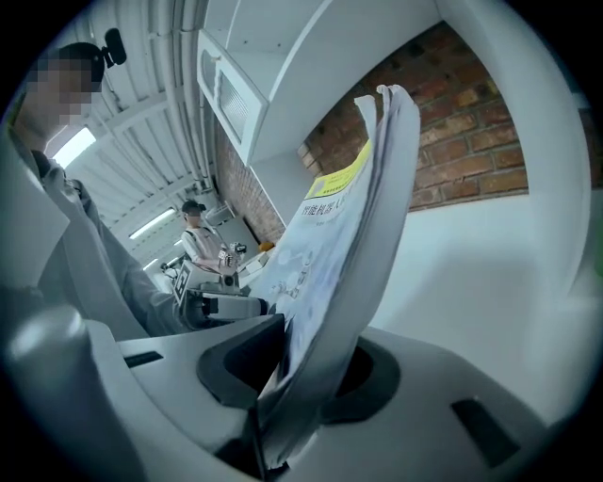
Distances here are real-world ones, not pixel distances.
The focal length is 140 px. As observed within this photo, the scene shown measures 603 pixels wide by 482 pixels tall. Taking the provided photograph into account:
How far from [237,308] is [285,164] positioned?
23.37 inches

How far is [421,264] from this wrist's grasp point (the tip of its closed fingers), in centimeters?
34.6

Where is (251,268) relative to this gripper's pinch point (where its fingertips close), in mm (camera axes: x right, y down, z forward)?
(-425, 148, 1048)

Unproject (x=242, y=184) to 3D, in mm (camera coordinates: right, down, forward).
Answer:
(-739, -745, 1611)

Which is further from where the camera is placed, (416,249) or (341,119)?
(341,119)

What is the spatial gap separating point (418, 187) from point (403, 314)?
15.58 inches

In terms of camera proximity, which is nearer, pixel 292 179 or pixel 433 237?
pixel 433 237

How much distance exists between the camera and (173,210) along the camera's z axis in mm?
2686

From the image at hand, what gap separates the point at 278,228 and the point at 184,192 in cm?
306.1

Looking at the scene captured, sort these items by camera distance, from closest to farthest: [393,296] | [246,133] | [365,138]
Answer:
[393,296] < [246,133] < [365,138]

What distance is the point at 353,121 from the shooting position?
39.3 centimetres

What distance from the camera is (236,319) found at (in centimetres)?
14.2

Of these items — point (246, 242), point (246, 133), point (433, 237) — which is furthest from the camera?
point (246, 242)

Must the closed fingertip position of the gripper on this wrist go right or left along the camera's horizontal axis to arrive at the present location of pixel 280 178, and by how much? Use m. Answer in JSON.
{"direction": "left", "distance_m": 0.083}

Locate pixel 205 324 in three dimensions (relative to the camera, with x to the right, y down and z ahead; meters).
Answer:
(-0.135, 0.111, 0.162)

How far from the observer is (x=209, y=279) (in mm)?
205

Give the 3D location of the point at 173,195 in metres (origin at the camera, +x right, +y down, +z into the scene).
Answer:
(-2.818, -1.092, 2.401)

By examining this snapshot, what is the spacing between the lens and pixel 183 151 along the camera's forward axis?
1.628 meters

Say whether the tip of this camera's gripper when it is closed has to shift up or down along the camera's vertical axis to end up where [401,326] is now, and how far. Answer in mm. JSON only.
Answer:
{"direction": "down", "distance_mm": 107}

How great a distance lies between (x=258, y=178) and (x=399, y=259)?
1.812ft

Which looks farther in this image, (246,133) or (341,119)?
(341,119)

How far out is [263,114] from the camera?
269 millimetres

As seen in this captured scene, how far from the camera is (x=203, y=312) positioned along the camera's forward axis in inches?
6.33

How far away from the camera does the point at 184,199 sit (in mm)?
2782

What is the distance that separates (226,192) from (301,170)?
257.1 cm

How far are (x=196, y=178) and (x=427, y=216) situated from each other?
9.953ft

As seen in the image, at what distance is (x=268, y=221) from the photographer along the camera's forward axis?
1625 millimetres
